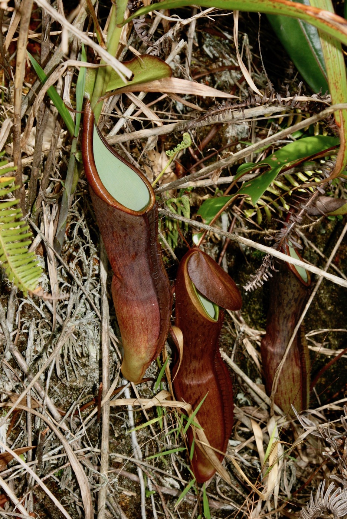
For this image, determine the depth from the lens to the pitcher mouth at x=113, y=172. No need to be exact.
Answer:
316 mm
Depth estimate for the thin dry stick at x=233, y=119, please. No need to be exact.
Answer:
344 mm
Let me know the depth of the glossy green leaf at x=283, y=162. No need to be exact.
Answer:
365 mm
